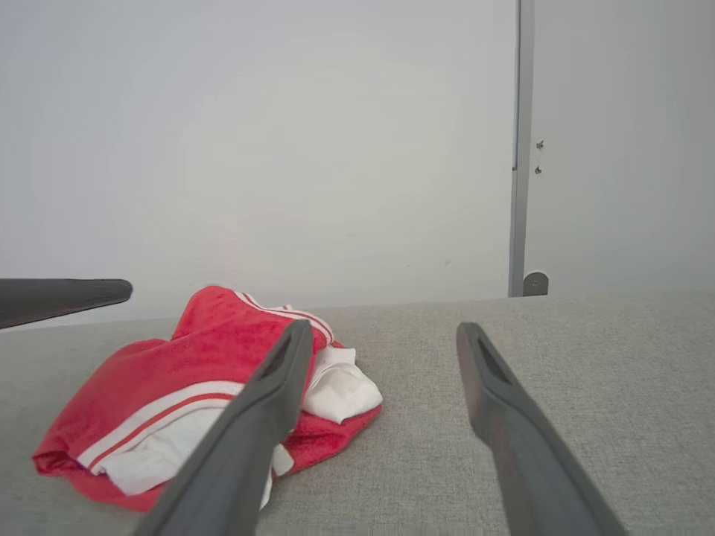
Input: In terms of depth, which comes first from the camera: the spot at pixel x=395, y=204 or the spot at pixel x=340, y=479? Answer in JSON.
Output: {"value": "spot at pixel x=340, y=479"}
Input: Please report the distance between the lens and the spot at pixel x=100, y=101. Give it in cm. Answer in JSON.
Output: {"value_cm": 60.9}
Input: So which is further, the spot at pixel x=190, y=236 or the spot at pixel x=564, y=115? Answer in JSON.
Output: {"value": "spot at pixel x=190, y=236"}
